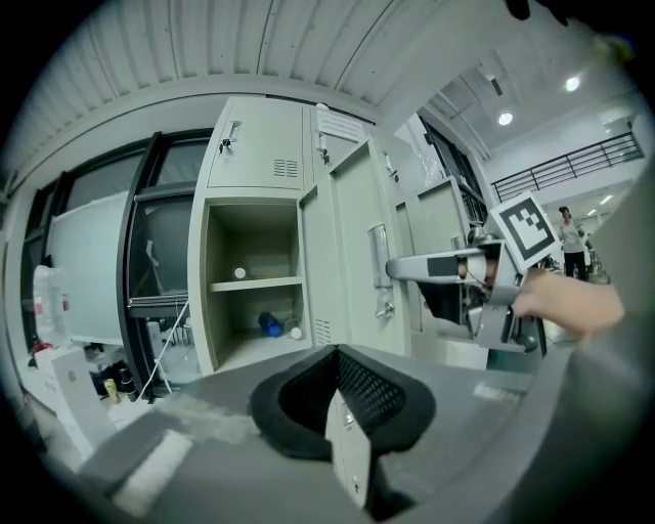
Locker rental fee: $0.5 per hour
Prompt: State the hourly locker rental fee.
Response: $0.5 per hour

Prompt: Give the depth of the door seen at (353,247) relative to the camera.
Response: 0.246 metres

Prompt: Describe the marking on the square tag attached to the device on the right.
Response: It has a black-and-white blocky pattern, like a fiducial marker.

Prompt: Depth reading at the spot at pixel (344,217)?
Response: 0.269 metres

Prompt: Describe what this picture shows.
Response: A wide-angle view from a gripper shows a pale metal locker cabinet with an open compartment holding a few small items, while a hand holds another gripper device with a square marker near an open door.

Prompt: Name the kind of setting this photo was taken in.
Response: It is an indoor room with a white ribbed ceiling, dark-framed windows and metal storage cabinets.

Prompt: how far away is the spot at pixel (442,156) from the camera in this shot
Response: 2.429 metres

